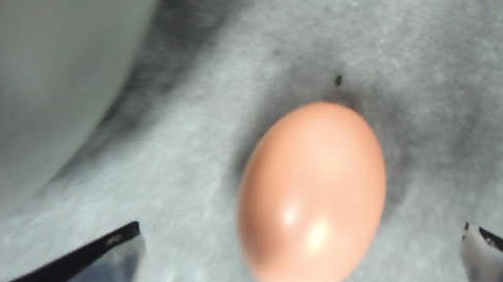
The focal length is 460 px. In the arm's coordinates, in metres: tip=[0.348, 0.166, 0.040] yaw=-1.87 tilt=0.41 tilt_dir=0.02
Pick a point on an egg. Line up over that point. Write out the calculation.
Egg: at (313, 201)
Going straight down, the gripper lands at: (304, 233)
Offset right in the picture ≈ 0.002 m
Offset up in the picture ≈ 0.010 m
Picture right, in the arm's axes = (cos(yaw), sin(yaw)) = (cos(-1.87), sin(-1.87)) = (-0.295, -0.956)
Picture up, in the arm's axes = (-sin(yaw), cos(yaw)) = (0.956, -0.295)
Move = offset right × picture right + offset up × picture up = 0.002 × (-0.295, -0.956) + 0.010 × (0.956, -0.295) = (0.009, -0.005) m
Goal = tip + move = (0.348, 0.166) + (0.009, -0.005) = (0.357, 0.161) m
Distance to move = √(0.009² + (-0.005)²) = 0.010 m
Lined up already (within 0.02 m)? 0.010 < 0.02, so yes
